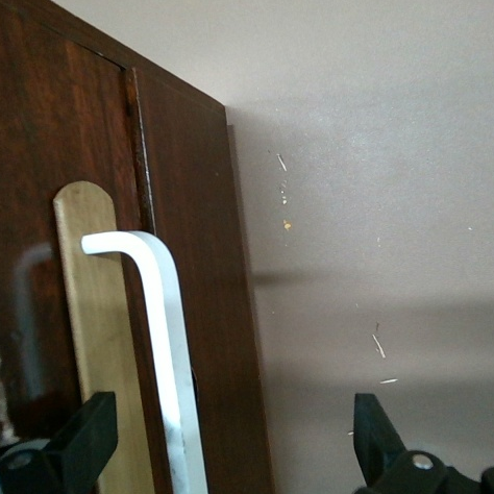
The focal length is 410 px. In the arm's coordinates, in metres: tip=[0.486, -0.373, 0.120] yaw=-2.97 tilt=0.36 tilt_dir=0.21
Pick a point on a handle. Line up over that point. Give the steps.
Handle: at (152, 258)
Spot straight below the gripper: (311, 320)
Offset right in the image: about -0.019 m
Offset up in the image: about 0.062 m
Image right, in the arm's axes = (cos(yaw), sin(yaw)) = (cos(-2.97), sin(-2.97)) = (-0.985, -0.171)
Image up, in the arm's axes = (-sin(yaw), cos(yaw)) = (0.171, -0.985)
Move = offset right * image right + offset up * image up = -0.019 * (-0.985, -0.171) + 0.062 * (0.171, -0.985) = (0.029, -0.058) m
Goal = tip + move = (0.486, -0.373) + (0.029, -0.058) = (0.515, -0.431) m
Distance to move = sqrt(0.029^2 + (-0.058)^2) = 0.065 m
Lined up before moving (within 0.02 m)? 0.065 >= 0.02, so no
